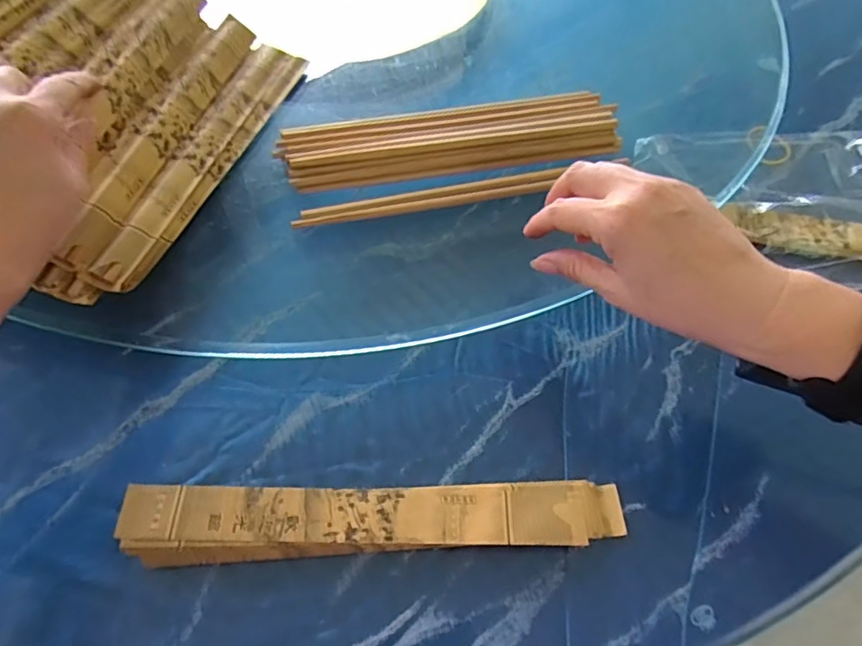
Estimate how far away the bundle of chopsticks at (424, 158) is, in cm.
43.9
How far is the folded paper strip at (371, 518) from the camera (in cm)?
32.6
